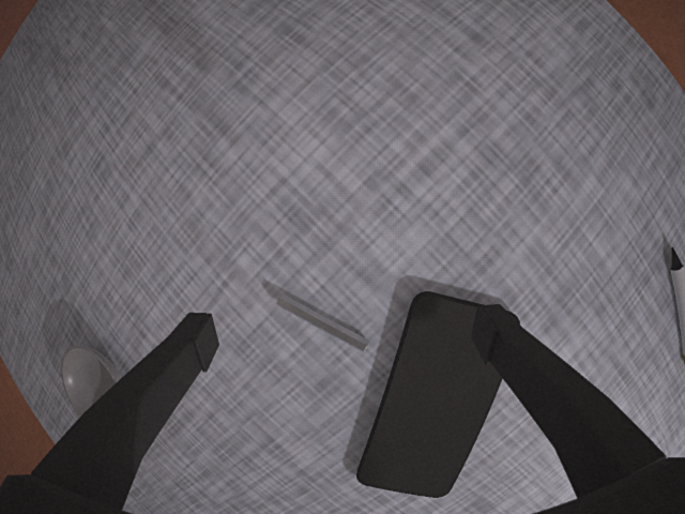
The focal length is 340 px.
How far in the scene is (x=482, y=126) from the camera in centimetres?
20.1

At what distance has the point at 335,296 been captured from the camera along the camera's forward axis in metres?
0.220

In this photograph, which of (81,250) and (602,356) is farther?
(81,250)

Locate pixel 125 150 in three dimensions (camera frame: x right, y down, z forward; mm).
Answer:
(-181, -89, 234)

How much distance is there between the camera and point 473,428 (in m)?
0.205

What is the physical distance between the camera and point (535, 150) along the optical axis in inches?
7.75

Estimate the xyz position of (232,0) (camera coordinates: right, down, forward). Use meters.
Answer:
(-0.091, -0.213, 0.216)

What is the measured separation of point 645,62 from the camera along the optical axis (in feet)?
0.573

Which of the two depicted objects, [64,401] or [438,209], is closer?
[438,209]

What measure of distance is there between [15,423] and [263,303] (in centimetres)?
224.5

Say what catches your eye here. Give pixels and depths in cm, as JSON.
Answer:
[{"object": "phone", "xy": [430, 401], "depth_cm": 20.8}, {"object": "bowl", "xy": [86, 376], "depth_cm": 25.0}]

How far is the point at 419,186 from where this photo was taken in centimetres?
20.9

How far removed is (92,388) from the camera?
0.251m

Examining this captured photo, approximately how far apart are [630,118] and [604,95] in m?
0.030

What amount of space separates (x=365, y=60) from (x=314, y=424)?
26.1 centimetres

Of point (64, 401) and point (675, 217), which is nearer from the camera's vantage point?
point (675, 217)

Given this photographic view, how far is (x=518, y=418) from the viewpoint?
20.9 cm

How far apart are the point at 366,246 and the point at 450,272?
56mm
